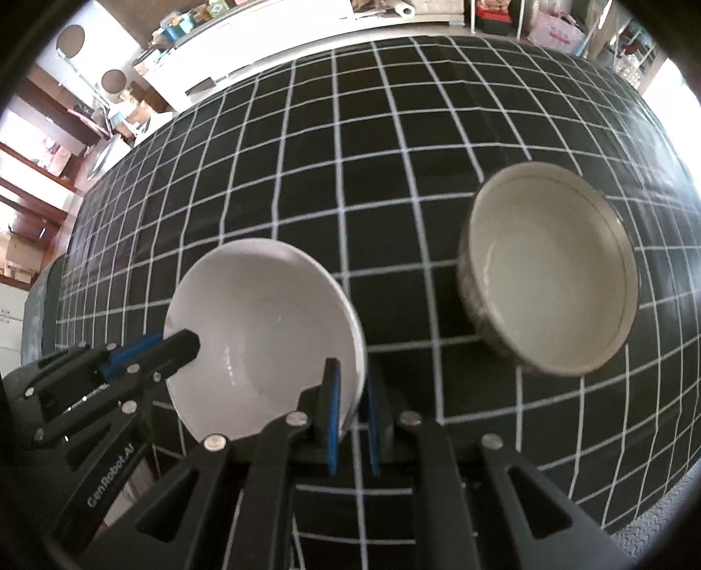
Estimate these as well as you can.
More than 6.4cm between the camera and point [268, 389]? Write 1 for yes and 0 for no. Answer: 1
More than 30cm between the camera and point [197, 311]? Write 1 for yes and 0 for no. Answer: 0
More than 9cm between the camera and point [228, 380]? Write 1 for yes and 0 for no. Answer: 1
